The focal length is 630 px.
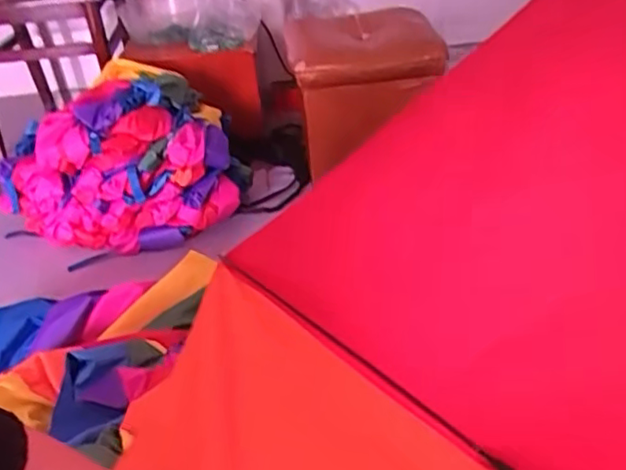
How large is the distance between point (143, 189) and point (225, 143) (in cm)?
18.7

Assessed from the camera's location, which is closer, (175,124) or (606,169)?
(606,169)

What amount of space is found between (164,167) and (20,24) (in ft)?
2.751

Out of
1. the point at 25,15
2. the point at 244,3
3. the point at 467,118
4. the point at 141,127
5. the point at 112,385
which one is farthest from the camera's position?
the point at 25,15

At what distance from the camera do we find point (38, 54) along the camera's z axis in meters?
1.839

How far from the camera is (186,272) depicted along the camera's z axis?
1067 millimetres

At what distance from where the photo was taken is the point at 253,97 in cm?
154.9

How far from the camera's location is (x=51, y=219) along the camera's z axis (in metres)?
1.284

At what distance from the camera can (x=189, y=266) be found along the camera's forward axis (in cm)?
106.1

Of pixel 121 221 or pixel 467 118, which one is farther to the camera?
pixel 121 221

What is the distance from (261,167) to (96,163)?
1.331 feet

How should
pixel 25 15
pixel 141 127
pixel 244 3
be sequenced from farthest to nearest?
pixel 25 15 → pixel 244 3 → pixel 141 127

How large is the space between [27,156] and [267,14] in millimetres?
688

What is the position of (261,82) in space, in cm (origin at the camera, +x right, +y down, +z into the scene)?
(-14.0, -42.0, 174.3)

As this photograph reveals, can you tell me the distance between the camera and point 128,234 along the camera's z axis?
1276mm

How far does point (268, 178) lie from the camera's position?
149.3 cm

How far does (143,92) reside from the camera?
3.999 feet

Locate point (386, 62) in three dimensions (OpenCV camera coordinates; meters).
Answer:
(0.147, -0.345, 1.254)

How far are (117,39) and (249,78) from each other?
1.089 feet

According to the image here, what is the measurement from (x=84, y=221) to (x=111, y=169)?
122 mm

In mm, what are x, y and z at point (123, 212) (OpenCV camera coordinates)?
(-369, -44, 1245)

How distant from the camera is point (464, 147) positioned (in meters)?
0.369

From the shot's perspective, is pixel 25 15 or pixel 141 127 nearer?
pixel 141 127
